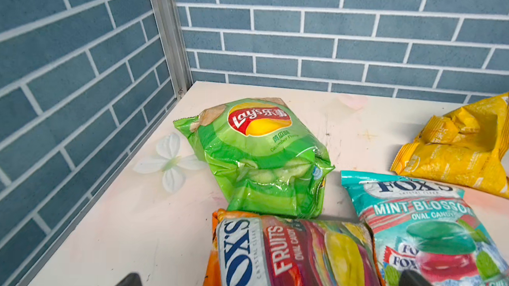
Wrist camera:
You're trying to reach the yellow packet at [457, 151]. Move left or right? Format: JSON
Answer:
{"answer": "right"}
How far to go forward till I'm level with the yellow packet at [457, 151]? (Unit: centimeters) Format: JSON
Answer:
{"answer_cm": 18.6}
